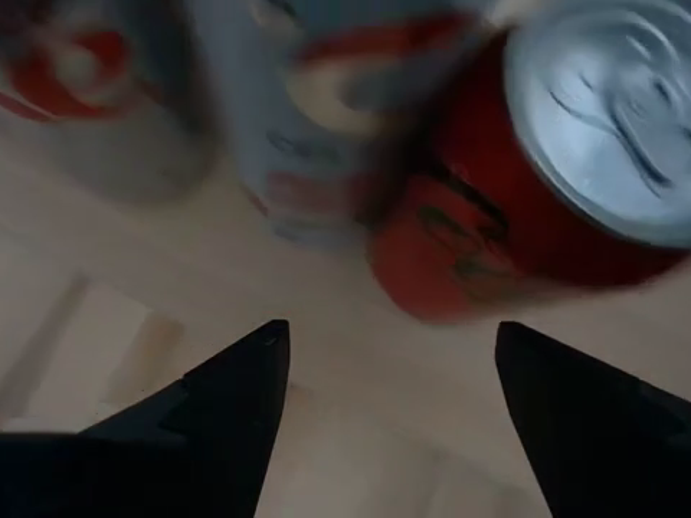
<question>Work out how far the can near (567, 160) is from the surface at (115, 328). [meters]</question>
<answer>It comes to 0.309 meters.</answer>
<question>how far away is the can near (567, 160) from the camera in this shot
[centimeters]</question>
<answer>Estimated at 8.1 centimeters.</answer>
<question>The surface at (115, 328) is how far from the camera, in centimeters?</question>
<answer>It's 31.4 centimeters away.</answer>
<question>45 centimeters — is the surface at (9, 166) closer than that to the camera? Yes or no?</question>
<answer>yes</answer>
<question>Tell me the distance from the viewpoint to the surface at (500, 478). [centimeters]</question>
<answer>That's 18.6 centimeters.</answer>
